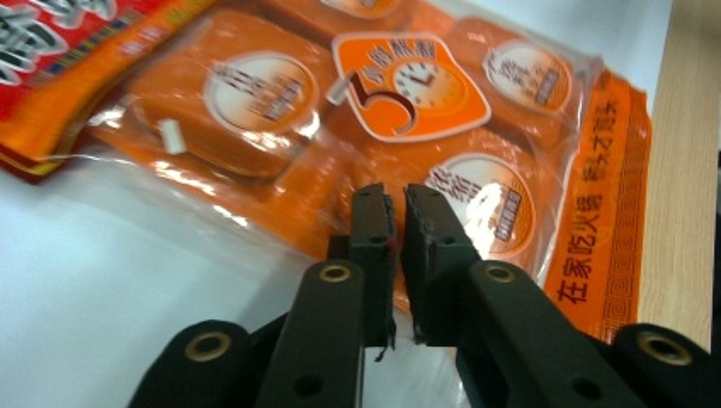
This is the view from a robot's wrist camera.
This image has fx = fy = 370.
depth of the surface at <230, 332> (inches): 2.4
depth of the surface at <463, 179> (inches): 4.0
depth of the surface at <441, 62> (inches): 5.1
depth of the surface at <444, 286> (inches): 2.8
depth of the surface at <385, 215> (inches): 3.3
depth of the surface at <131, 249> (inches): 4.5
